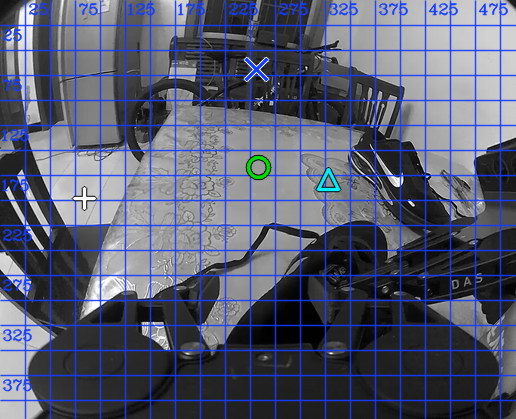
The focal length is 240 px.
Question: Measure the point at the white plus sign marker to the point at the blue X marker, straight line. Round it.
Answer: Approx. 135 centimeters.

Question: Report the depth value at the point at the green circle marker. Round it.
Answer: Approx. 46 centimeters.

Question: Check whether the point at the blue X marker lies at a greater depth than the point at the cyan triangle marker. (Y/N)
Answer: Y.

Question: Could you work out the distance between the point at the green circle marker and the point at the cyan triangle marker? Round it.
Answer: Approx. 15 centimeters.

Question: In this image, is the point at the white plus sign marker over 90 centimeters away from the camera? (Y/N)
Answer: Y.

